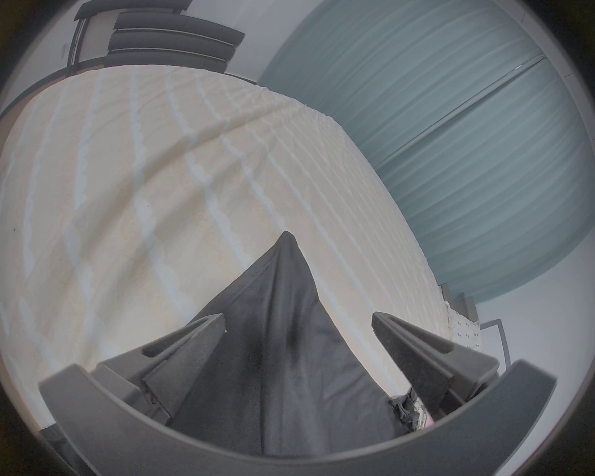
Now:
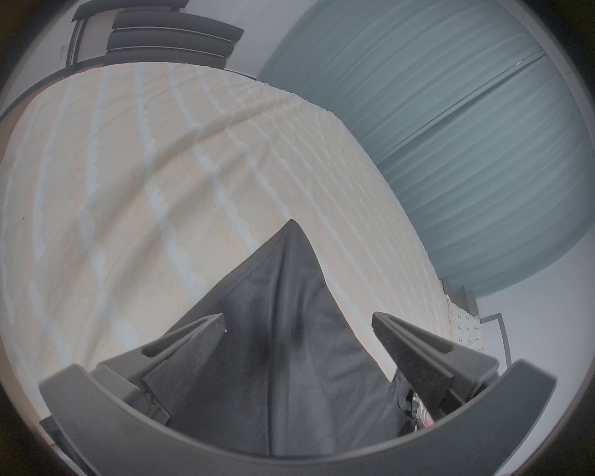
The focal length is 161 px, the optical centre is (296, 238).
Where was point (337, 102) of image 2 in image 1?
[337, 107]
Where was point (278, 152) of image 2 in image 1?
[275, 160]
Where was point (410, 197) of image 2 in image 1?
[409, 203]
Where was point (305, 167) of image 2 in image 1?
[303, 175]
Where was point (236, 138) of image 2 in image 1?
[231, 145]
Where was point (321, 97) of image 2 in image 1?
[321, 102]
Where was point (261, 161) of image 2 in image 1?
[257, 169]
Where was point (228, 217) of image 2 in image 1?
[220, 231]
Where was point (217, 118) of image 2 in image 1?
[211, 123]
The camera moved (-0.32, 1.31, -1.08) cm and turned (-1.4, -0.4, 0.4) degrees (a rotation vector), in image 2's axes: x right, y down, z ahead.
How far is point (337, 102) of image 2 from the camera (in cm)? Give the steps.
Match in image 1: (337, 107)
Lens distortion: too large to triangulate
Depth ≈ 112.4 cm
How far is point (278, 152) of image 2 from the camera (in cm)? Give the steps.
Match in image 1: (275, 160)
Lens distortion: small
Corrected for the turn = (275, 160) rotated by (1.4, 0.4, -0.4) degrees = (275, 155)
Parallax in x = 275 - 278 = -3 px, too small to triangulate
Depth ≈ 29.7 cm
